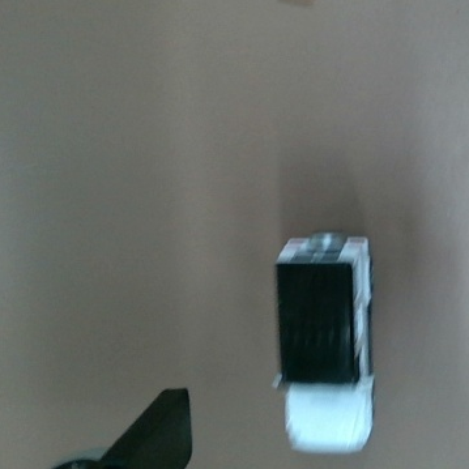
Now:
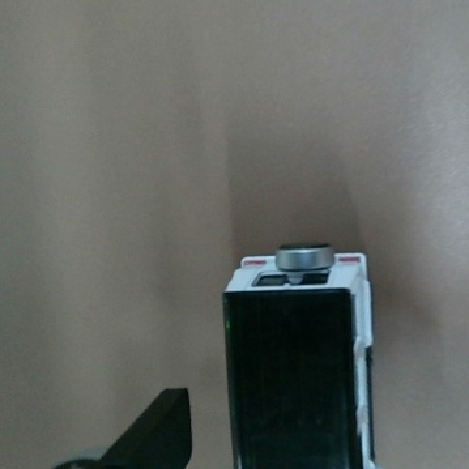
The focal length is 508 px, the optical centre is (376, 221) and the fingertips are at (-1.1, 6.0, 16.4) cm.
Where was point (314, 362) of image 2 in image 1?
[329, 311]
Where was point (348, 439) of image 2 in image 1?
[349, 355]
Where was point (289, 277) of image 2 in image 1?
[315, 254]
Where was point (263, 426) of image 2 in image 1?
[296, 347]
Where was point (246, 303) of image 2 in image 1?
[287, 271]
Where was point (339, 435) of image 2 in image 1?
[343, 353]
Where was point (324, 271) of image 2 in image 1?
[338, 249]
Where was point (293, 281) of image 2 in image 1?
[317, 257]
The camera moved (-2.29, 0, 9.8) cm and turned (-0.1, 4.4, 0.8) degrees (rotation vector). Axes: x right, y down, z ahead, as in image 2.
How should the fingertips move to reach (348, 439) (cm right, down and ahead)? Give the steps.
In image 1: (349, 355)
Lens distortion: small
Corrected for the turn = (349, 355) rotated by (0.1, -4.4, -0.8) degrees = (312, 356)
Disparity in y = 356 - 439 = -83 px
Pixels from centre = 356 - 221 = 135 px
Depth = (focal length · move down - pixels from centre · move ahead) / disparity = (508 · 0 - 135 · 9.8) / (-83) = (0 - 1323) / (-83) = -1323 / (-83) = 15.9 cm
Right of the camera = (x - centre x) · depth / focal length = (348 - 376) · 15.9 / 508 = -0.9 cm
Down from the camera = (y - centre y) · depth / focal length = (439 - 221) · 15.9 / 508 = 6.8 cm
Offset = (right, down, depth) - fingertips = (-0.9, 6.8, 15.9) - (-1.1, 6.0, 16.4) = (0.2, 0.8, -0.5) cm
Would closing now pinch that exact spot? yes
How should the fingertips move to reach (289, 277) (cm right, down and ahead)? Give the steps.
In image 1: (315, 254)
Lens distortion: small
Corrected for the turn = (315, 254) rotated by (0.1, -4.4, -0.8) degrees = (275, 255)
Disparity in y = 255 - 277 = -22 px
Pixels from centre = 255 - 221 = 34 px
Depth = (focal length · move down - pixels from centre · move ahead) / disparity = (508 · 0 - 34 · 9.8) / (-22) = (0 - 333.2) / (-22) = -333.2 / (-22) = 15.1 cm
Right of the camera = (x - centre x) · depth / focal length = (289 - 376) · 15.1 / 508 = -2.6 cm
Down from the camera = (y - centre y) · depth / focal length = (277 - 221) · 15.1 / 508 = 1.7 cm
Offset = (right, down, depth) - fingertips = (-2.6, 1.7, 15.1) - (-1.1, 6.0, 16.4) = (-1.5, -4.3, -1.3) cm
Would closing now pinch that exact spot? no
